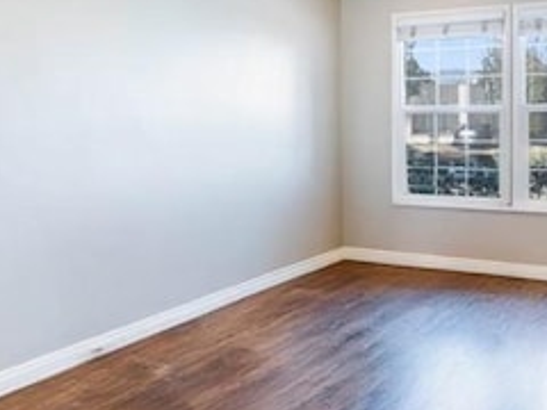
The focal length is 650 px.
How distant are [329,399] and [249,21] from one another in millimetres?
2850

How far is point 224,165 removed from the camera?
15.8ft

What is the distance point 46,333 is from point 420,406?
6.45 feet

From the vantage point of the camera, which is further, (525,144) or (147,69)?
(525,144)

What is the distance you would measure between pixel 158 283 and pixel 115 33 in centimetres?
158

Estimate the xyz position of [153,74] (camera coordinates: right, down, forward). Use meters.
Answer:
(-0.73, -0.84, 4.19)

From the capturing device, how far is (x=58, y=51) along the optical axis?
365 cm

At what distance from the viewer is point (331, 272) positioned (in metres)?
5.79

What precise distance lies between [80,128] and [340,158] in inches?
114

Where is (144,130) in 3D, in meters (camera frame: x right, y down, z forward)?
(-0.76, -0.48, 4.18)

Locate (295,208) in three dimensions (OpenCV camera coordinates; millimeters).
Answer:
(208, 4, 5600)

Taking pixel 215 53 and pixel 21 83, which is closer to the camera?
pixel 21 83

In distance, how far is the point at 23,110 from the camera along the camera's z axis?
353cm

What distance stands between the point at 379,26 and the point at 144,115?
2612mm

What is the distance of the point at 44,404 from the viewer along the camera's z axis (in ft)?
11.4

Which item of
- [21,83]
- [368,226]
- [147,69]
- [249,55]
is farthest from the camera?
[368,226]

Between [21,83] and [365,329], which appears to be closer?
[21,83]

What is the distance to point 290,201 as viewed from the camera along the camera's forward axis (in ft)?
18.2

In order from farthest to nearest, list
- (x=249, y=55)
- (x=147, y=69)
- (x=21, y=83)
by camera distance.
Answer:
(x=249, y=55), (x=147, y=69), (x=21, y=83)

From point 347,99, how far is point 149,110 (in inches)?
94.7

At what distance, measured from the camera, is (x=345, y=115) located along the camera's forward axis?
20.0 ft

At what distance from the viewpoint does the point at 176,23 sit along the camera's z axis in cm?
430

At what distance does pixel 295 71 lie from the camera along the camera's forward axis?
5.47 m
